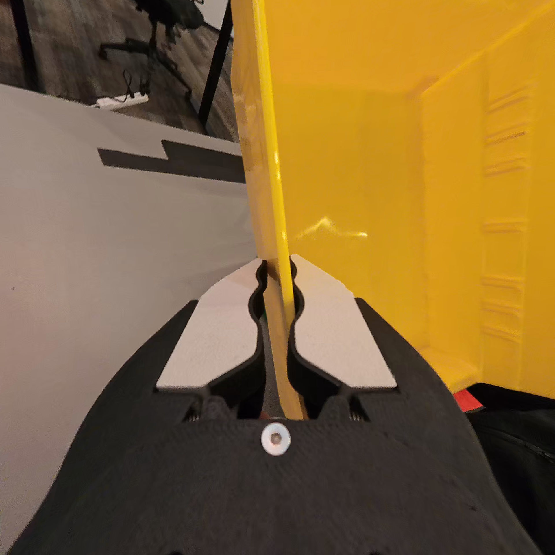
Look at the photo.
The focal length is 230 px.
Q1. Compute the depth of the yellow box at column 375, row 150 in camera coordinates. Answer in m.
A1. 0.201 meters.

Q2. Is pixel column 226, row 124 more remote from the camera than the white table at column 105, row 255?
A2. Yes.

Q3. What is the direct line distance between the yellow box at column 375, row 150 and the white table at column 105, row 255 in m?
A3. 0.379 meters.

Q4. In terms of depth, which comes first from the camera: pixel column 55, row 38 or pixel column 363, row 447?
A4. Pixel column 363, row 447.

